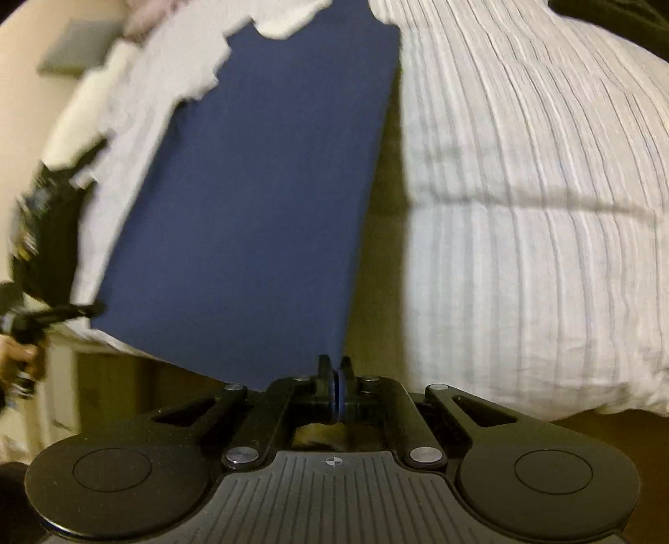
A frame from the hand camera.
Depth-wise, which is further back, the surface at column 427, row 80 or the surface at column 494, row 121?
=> the surface at column 427, row 80
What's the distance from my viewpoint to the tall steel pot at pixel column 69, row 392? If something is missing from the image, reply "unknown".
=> unknown
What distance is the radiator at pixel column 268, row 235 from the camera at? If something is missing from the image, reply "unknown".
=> unknown
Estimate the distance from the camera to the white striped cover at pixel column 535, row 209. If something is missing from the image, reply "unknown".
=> 27.2 cm
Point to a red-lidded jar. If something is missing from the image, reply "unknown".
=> unknown
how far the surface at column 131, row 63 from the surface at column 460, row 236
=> 167.8 cm
